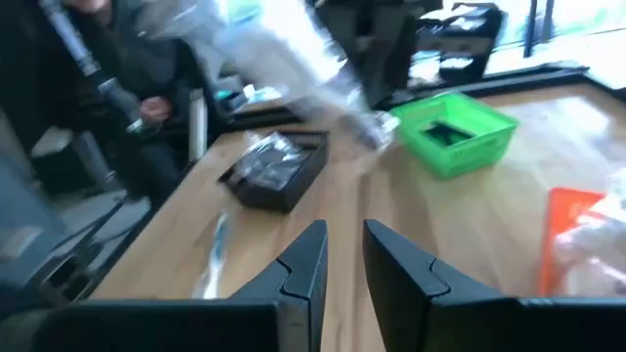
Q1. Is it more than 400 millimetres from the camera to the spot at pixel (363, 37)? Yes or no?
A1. No

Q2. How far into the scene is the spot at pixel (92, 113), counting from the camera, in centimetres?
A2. 72.6 centimetres

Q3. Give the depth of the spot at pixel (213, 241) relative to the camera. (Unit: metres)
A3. 0.407 metres

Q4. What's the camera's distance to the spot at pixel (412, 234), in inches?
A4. 13.7 inches

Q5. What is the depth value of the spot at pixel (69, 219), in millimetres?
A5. 2099 millimetres

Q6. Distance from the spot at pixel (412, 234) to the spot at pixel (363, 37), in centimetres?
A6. 22.3 centimetres

